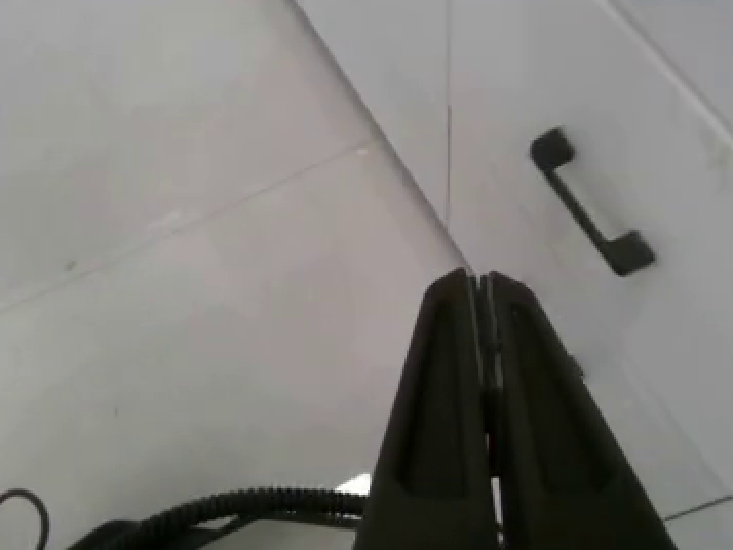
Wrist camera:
How far off is the spot at pixel (510, 220) from whoever took this picture, in meters?
Answer:
roughly 0.642 meters
Find the depth of the spot at pixel (237, 532). Measure in meters.
Answer:
roughly 0.564 meters
Camera distance of the cabinet handle seen at (627, 253), in meters?
Answer:
roughly 0.426 meters
Given the spot at pixel (411, 216) and the spot at pixel (508, 66), return the one closer to the camera.
Answer:
the spot at pixel (508, 66)
The cabinet handle seen at (627, 253) from the spot at pixel (411, 216), distance, in meters?
Answer:
roughly 0.387 meters
how far apart the spot at pixel (237, 532) and the spot at pixel (436, 208)
Measure in meters.
Answer:
roughly 0.396 meters
